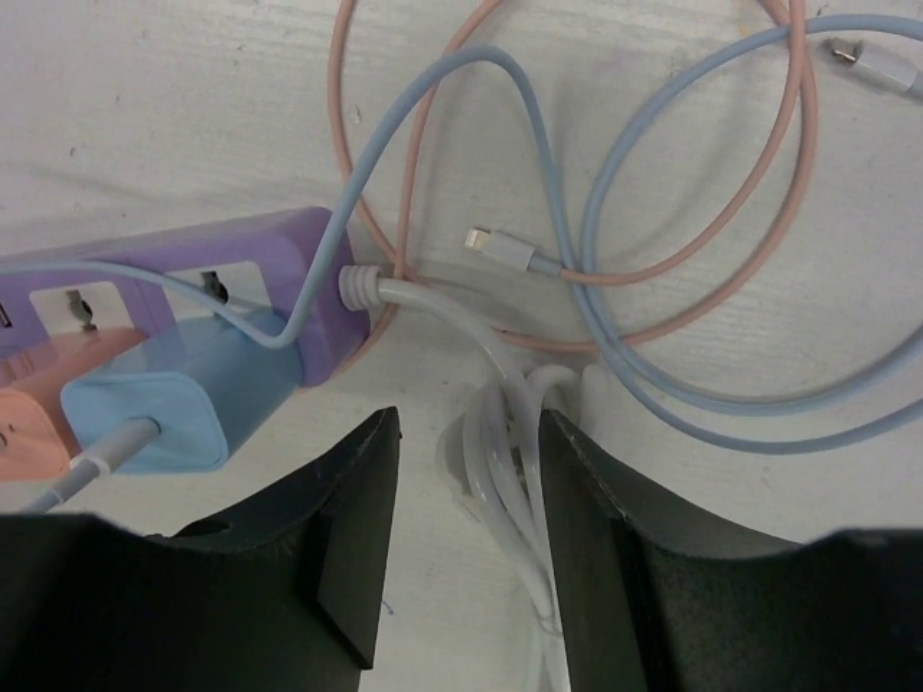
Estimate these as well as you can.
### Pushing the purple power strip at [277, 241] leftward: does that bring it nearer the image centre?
No.

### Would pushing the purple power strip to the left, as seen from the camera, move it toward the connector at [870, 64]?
No.

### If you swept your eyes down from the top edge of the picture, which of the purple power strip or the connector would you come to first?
The connector.

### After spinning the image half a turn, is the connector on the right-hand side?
No.

